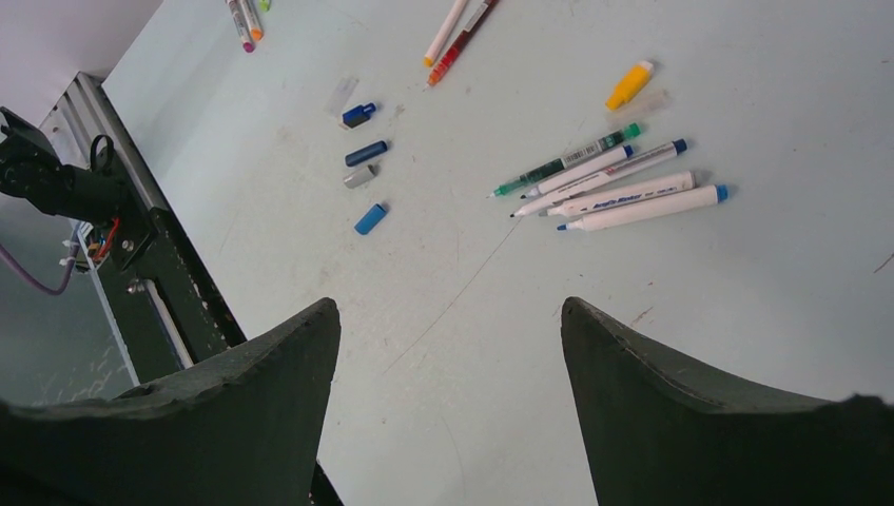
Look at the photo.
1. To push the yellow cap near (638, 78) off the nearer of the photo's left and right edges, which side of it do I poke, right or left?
Left.
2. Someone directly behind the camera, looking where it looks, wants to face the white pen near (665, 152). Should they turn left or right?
Right.
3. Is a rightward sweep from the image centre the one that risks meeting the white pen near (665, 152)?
Yes.
